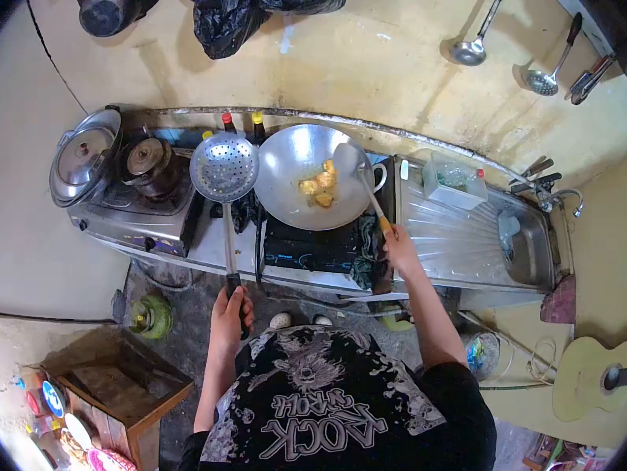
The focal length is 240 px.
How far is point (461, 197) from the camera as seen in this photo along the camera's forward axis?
2.507ft

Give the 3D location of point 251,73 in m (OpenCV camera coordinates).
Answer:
(-0.175, -0.460, 0.565)

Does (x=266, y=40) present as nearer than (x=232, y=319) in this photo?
No

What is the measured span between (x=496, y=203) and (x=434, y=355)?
2.571ft

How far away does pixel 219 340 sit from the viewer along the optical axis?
340 mm

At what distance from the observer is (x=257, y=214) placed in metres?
0.792

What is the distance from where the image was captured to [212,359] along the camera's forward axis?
32.9 centimetres

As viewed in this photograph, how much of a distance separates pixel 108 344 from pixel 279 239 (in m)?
1.256

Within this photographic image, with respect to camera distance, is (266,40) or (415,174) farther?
(415,174)

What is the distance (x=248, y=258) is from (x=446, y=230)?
0.697 metres

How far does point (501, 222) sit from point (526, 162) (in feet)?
0.909

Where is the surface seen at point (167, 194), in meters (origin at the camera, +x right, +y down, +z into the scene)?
(-0.493, -0.138, 0.708)

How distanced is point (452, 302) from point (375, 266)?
1.190 m

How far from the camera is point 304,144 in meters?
0.675

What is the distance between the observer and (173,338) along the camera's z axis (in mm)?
1145

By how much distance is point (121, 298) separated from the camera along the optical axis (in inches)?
45.71

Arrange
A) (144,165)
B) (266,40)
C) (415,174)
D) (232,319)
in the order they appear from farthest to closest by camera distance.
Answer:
(415,174) > (144,165) > (266,40) > (232,319)

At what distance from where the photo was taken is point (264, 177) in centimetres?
65.8

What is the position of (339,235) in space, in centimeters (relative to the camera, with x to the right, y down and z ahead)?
(7.9, 0.1, 74.2)

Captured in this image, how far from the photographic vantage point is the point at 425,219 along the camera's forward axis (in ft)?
2.488

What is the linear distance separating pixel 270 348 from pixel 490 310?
1.619 metres

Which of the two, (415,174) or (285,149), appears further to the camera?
(415,174)

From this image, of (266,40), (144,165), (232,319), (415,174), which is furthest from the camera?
(415,174)
